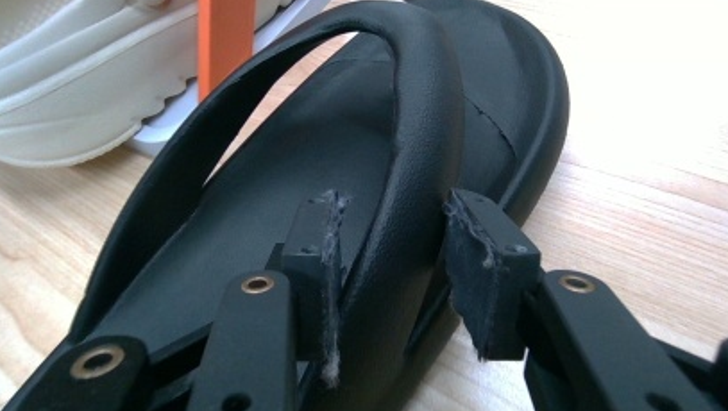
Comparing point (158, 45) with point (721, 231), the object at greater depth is point (158, 45).
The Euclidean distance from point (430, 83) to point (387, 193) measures 31 millimetres.
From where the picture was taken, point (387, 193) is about 87 millimetres away.
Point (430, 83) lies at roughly 96 millimetres from the camera.
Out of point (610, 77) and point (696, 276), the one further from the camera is point (610, 77).
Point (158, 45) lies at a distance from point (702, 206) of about 235 millimetres.
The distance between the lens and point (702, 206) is 142 millimetres.
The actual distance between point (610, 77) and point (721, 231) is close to 84 millimetres.
